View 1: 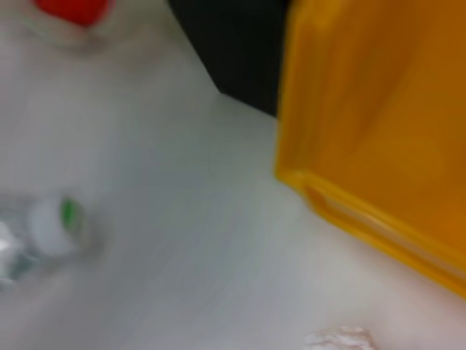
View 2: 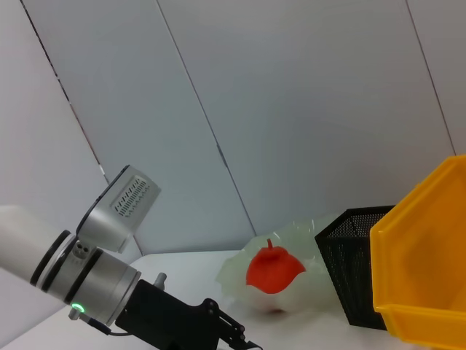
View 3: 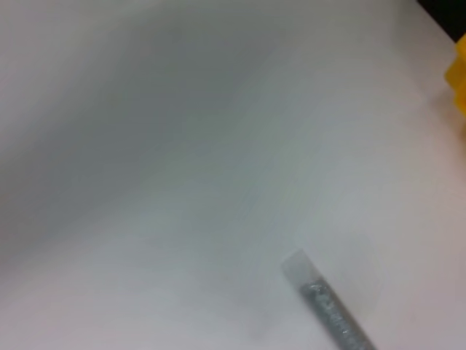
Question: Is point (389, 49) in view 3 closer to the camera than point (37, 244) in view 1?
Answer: no

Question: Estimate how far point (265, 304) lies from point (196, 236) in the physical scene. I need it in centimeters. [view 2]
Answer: 44.4 centimetres

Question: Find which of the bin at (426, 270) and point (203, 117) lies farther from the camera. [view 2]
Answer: point (203, 117)

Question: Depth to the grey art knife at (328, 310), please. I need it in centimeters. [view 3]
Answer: 23.1 centimetres

